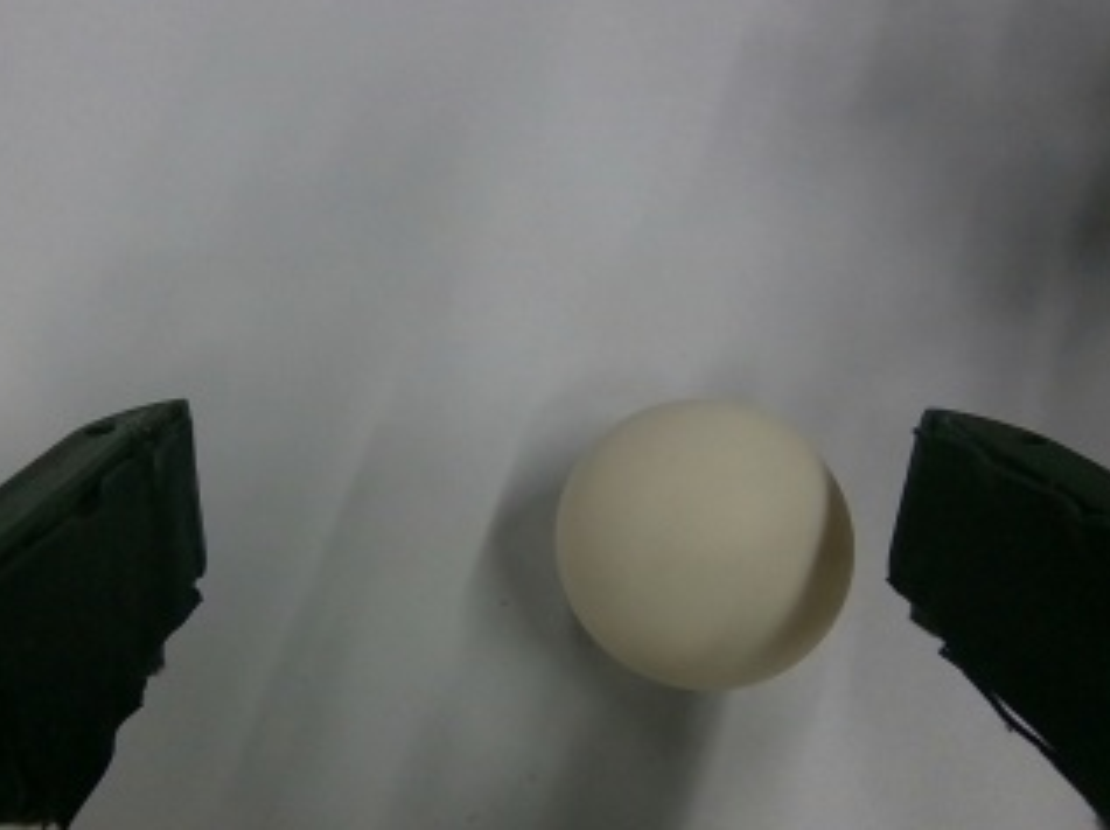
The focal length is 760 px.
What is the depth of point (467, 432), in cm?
13.2
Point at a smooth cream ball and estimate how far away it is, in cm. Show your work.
Location: (705, 523)
Endpoints: (558, 544), (852, 544)
Span in the image = 852 − 558 = 294 px
True span ≈ 3.7 cm
Distance from the camera = focal length × true span / span in the image = 760 × 3.7 / 294 = 9.6 cm
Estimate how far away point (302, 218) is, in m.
0.142
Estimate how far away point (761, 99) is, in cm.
15.5
